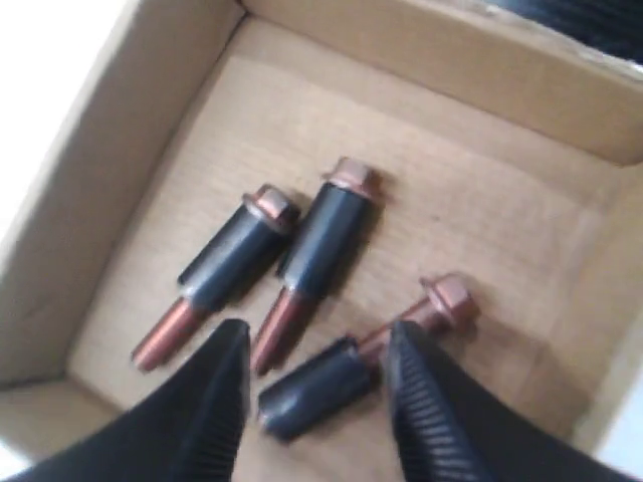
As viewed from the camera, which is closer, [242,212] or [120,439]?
[120,439]

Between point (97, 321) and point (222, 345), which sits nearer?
point (222, 345)

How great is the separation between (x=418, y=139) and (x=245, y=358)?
0.10 meters

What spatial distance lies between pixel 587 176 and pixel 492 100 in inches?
1.48

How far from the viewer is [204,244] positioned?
181 millimetres

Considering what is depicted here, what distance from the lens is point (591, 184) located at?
15.5 cm

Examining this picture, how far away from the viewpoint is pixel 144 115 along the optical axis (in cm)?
17.0

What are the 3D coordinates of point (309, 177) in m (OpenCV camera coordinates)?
(-0.005, -0.015, 0.176)

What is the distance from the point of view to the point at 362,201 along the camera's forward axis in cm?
16.0

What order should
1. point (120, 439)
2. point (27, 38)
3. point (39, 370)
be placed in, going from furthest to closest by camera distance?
point (27, 38) > point (39, 370) > point (120, 439)

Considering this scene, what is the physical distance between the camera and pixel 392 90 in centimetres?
17.3

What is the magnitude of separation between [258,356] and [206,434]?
8.3cm

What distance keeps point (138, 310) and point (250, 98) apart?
0.291ft

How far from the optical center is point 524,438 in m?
0.07

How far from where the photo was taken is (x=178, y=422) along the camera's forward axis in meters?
0.07

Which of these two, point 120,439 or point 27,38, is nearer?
point 120,439

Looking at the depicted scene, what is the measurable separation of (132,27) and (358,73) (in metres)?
0.07

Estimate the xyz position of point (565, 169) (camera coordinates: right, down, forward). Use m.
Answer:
(0.077, -0.016, 0.158)

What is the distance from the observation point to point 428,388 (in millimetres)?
88

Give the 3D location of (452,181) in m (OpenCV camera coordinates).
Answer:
(0.043, -0.013, 0.165)

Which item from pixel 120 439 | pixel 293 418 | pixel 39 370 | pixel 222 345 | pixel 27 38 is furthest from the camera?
pixel 27 38

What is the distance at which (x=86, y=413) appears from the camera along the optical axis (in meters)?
0.17

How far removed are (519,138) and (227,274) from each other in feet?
0.35
